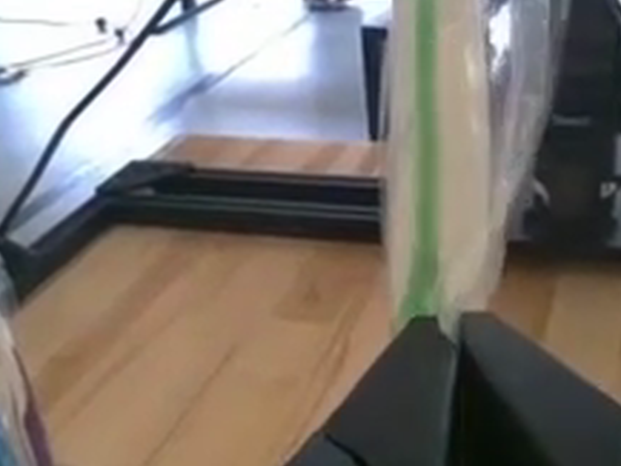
Q1. In this picture, how far from the camera is the wrapped green toothbrush at pixel <427, 290>? Give it in metres.
A1. about 0.11 m

Q2. Please tell me the depth of the point at <58, 1> as seen from the camera. Give it in metres.
A2. about 5.08 m

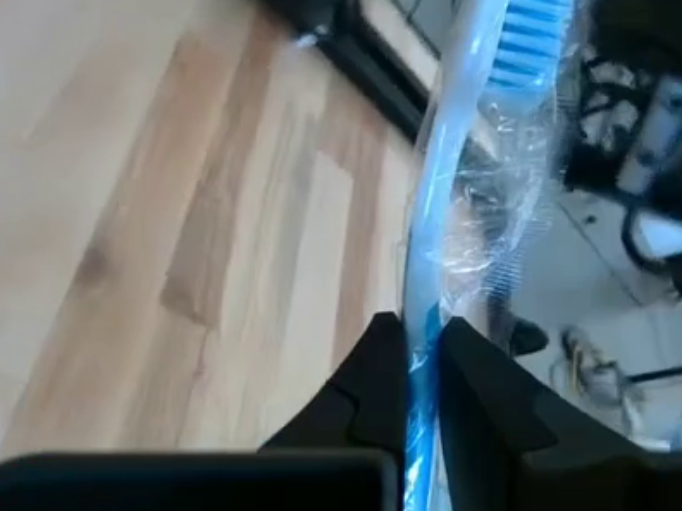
Q3. In this picture, how far from the camera is the blue toothbrush at pixel <458, 90>? Give it in metres.
A3. about 0.09 m

Q4. Please tell me the depth of the point at <16, 257> as seen from the camera. Give it in metres.
A4. about 0.25 m

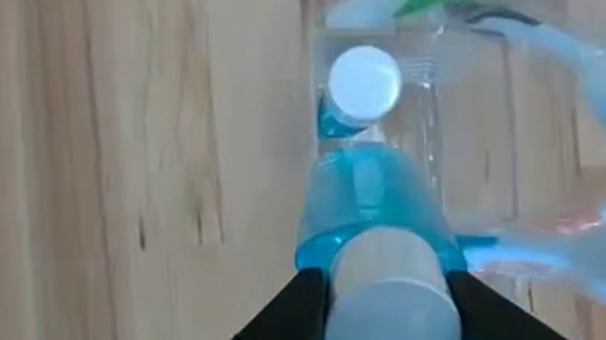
Q5. In this picture, how far from the camera is the point at <509, 315>? Give it in metres.
A5. about 0.08 m

Q6. Please tell me the depth of the white cap at pixel <363, 81> as seen from the camera. Give it in metres.
A6. about 0.17 m

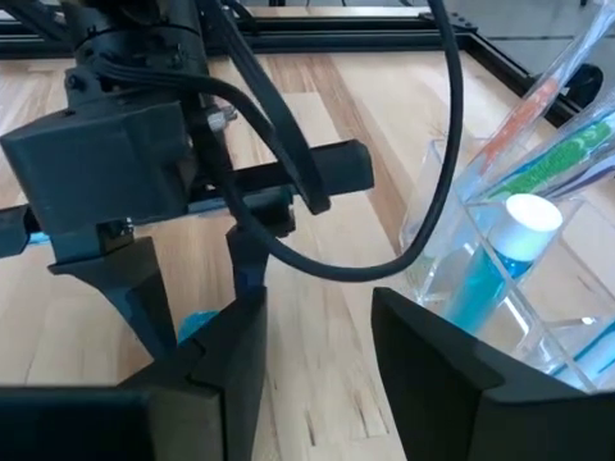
Q7. In this picture, how far from the camera is the point at <506, 292>? Give it in metres.
A7. about 0.20 m

Q8. Please tell me the depth of the white cap at pixel <531, 223> as seen from the camera. Give it in metres.
A8. about 0.17 m

